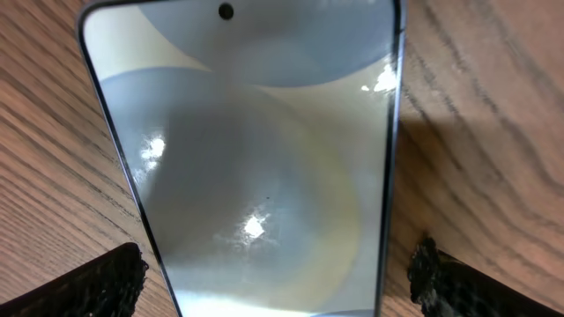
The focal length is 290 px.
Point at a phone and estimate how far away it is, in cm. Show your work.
Pixel: (256, 151)
Edge pixels: (121, 158), (393, 158)
Apparent size = 393 - 121 = 272 px
True size: about 7.6 cm
Distance from the camera = focal length * true size / apparent size = 290 * 7.6 / 272 = 8.1 cm
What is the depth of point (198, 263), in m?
0.096
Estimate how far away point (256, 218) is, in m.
0.086
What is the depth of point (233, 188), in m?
0.083
